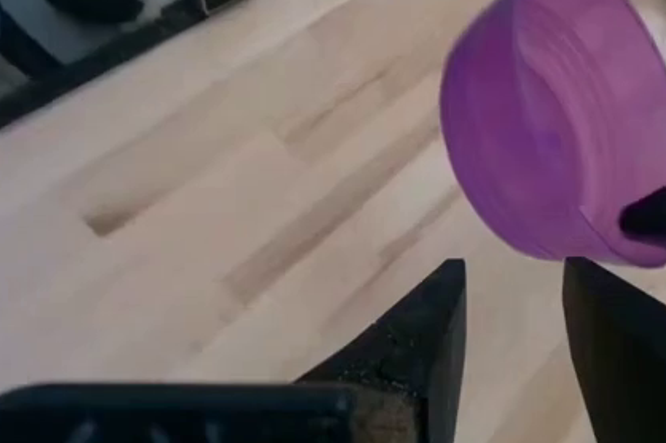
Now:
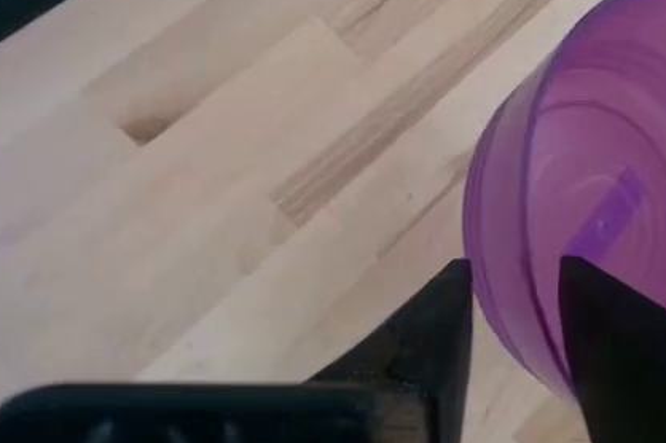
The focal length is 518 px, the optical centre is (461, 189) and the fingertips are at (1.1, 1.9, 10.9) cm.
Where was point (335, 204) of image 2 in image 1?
[279, 288]
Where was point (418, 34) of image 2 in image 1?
[353, 142]
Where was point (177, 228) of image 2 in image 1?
[133, 312]
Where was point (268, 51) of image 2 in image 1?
[223, 156]
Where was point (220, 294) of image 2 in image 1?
[173, 366]
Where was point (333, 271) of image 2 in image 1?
[277, 348]
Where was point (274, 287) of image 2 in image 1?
[222, 364]
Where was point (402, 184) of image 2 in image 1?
[339, 269]
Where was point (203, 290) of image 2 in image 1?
[154, 369]
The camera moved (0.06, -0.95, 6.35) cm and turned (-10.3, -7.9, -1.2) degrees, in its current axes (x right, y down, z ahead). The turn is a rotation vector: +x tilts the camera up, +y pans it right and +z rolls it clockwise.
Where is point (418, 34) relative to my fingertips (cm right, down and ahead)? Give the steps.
Match in image 1: (353, 142)
Lens distortion: small
Corrected for the turn = (353, 142) rotated by (10.3, 7.9, 1.2) degrees = (426, 46)
Shift in y = 46 - 34 = 12 px
Pixels from centre = 46 - 189 = -143 px
Depth = (focal length * move down - pixels from centre * move ahead) / shift = (518 * (-0.95) - (-143) * 6.35) / 12 = (-492.1 - (-908.05)) / 12 = 415.95 / 12 = 34.7 cm
Right of the camera = (x - centre x) * depth / focal length = (418 - 461) * 34.7 / 518 = -2.9 cm
Down from the camera = (y - centre y) * depth / focal length = (34 - 189) * 34.7 / 518 = -10.4 cm
Offset = (right, down, depth) - fingertips = (-2.9, -10.4, 34.7) - (1.1, 1.9, 10.9) = (-4.0, -12.3, 23.8) cm
Between the fingers? no
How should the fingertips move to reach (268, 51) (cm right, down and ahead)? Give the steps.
Match in image 1: (223, 156)
Lens distortion: small
Corrected for the turn = (223, 156) rotated by (10.3, 7.9, 1.2) degrees = (301, 60)
Shift in x = 301 - 268 = 33 px
Pixels from centre = 301 - 461 = -160 px
Depth = (focal length * move right - pixels from centre * move ahead) / shift = (518 * 0.06 - (-160) * 6.35) / 33 = (31.08 - (-1016)) / 33 = 1047.08 / 33 = 31.7 cm
Right of the camera: about -12.0 cm
Down from the camera: about -8.5 cm
Offset = (right, down, depth) - fingertips = (-12.0, -8.5, 31.7) - (1.1, 1.9, 10.9) = (-13.1, -10.4, 20.8) cm
Between the fingers? no
